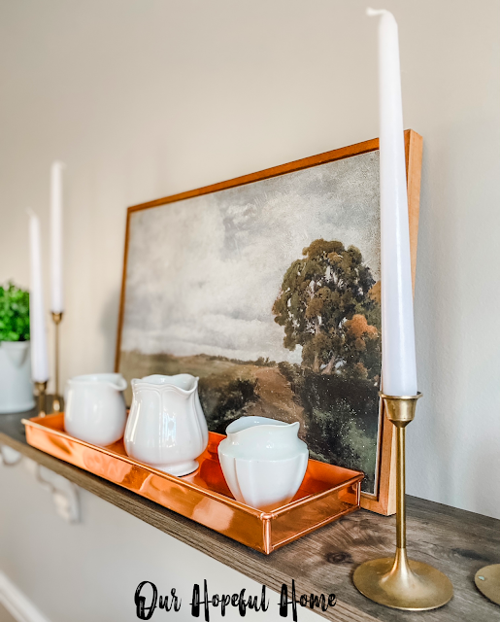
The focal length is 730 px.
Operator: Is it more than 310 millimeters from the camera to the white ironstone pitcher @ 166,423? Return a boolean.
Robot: true
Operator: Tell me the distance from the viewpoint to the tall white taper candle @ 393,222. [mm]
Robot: It's 502 millimeters away.
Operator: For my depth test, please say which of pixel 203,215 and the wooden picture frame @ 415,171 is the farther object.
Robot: Pixel 203,215 is further away.
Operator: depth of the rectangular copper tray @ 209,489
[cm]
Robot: Roughly 62.9 centimeters.
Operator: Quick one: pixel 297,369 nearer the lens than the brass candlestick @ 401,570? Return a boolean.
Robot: false
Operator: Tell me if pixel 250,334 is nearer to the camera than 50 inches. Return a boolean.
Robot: true
